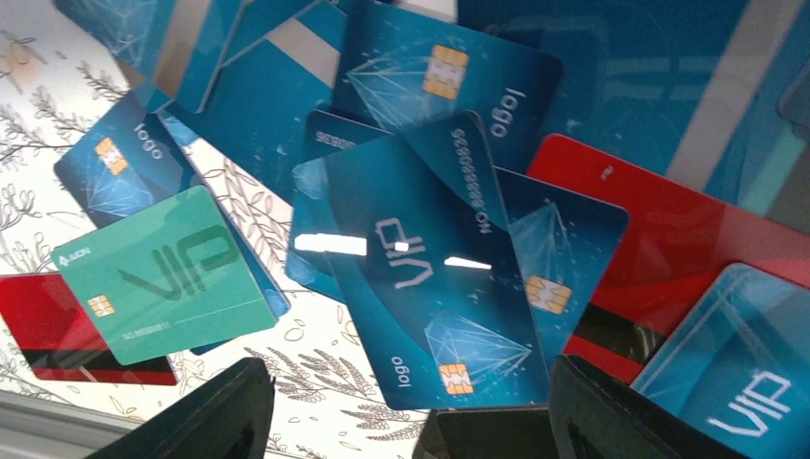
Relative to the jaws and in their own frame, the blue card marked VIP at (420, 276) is 0.1 cm right, 1.1 cm up and 2.8 cm forward.
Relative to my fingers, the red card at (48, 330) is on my left.
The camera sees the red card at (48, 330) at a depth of 17.8 cm.
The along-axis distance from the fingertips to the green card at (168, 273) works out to 5.2 cm.
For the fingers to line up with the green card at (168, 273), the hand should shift 8.9 cm left.
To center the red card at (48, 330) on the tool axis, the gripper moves 16.1 cm left and 4.3 cm down.
